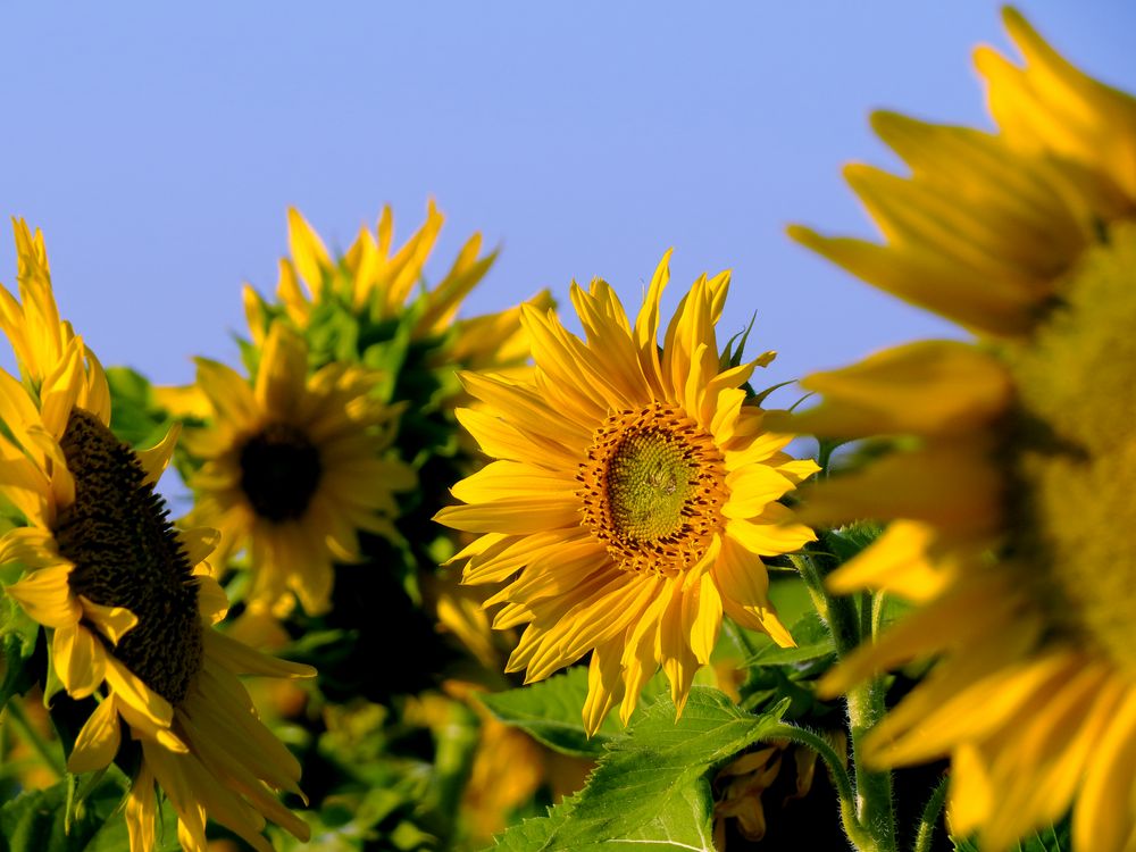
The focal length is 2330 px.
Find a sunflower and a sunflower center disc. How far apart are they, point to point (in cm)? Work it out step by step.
Sunflower: pixel (627, 495), depth ≈ 86.2 cm
Sunflower center disc: pixel (130, 556), depth ≈ 90.8 cm
Offset in the image plane ≈ 19.5 cm
Depth offset = 90.8 - 86.2 = 4.6 cm
Distance = √(offset in the image plane² + depth offset²) = √(19.5² + 4.6²) = 20.0 cm
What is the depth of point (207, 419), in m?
1.231
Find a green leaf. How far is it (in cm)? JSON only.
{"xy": [561, 711], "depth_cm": 97.4}
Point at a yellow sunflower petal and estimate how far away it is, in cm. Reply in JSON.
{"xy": [97, 740], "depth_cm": 85.6}
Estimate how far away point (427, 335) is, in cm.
126.1
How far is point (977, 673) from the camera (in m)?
0.634
